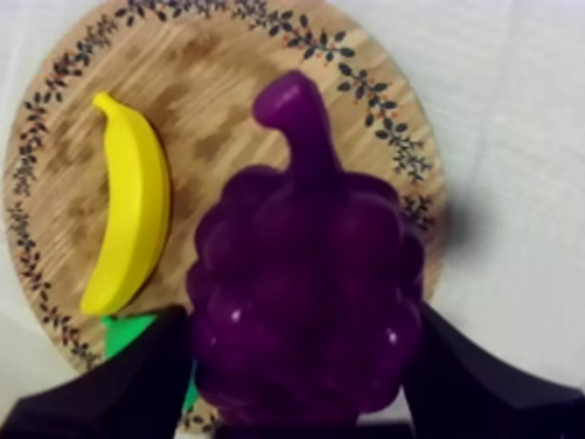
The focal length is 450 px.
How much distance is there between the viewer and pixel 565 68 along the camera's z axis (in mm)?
237

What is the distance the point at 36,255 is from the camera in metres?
0.316

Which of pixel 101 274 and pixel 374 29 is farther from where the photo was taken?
pixel 101 274

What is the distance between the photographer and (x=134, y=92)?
0.938 ft

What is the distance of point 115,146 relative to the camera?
26.3cm

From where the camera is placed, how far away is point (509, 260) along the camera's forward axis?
0.264m

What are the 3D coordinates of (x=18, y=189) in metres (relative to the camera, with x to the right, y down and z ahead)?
(-0.216, -0.024, 0.309)

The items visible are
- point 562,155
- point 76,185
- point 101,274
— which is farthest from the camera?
point 76,185

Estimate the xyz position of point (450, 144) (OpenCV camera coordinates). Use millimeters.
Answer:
(95, -46, 259)

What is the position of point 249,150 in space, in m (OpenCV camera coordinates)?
(-0.027, -0.044, 0.282)

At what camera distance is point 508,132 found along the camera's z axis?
0.251 metres

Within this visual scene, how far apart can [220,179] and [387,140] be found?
0.108 metres

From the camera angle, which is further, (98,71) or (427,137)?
(98,71)

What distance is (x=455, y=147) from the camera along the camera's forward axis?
10.19 inches

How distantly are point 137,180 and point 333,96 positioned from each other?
0.127 m

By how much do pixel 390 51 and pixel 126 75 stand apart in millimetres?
175

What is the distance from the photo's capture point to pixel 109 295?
27.9 centimetres

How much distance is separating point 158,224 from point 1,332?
22.5 centimetres

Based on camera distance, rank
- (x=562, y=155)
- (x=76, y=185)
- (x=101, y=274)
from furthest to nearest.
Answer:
1. (x=76, y=185)
2. (x=101, y=274)
3. (x=562, y=155)

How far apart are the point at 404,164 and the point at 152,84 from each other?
0.171 meters

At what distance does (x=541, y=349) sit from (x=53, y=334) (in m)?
0.372

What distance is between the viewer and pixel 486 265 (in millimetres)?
267

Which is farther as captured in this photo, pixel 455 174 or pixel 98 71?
pixel 98 71
